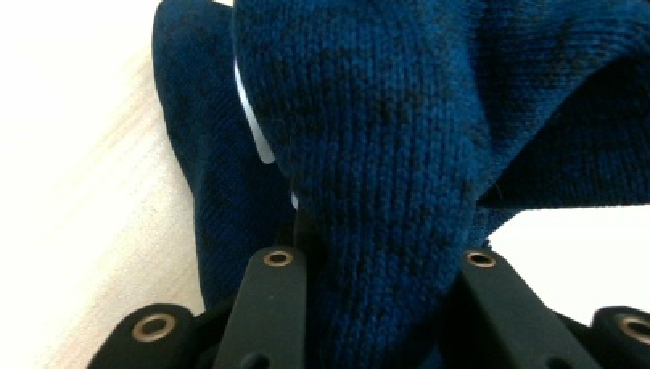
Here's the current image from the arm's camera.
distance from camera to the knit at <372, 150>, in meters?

Its depth is about 0.064 m.

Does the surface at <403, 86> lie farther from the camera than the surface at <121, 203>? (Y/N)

N

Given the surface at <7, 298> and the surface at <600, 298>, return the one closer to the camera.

That's the surface at <7, 298>.

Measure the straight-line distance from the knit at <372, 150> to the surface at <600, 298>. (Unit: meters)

Roughly 0.209 m.

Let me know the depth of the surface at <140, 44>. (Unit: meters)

That's 0.160 m.

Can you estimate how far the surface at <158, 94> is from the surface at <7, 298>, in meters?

Roughly 0.089 m in a straight line.

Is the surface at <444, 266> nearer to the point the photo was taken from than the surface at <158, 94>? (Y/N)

Y

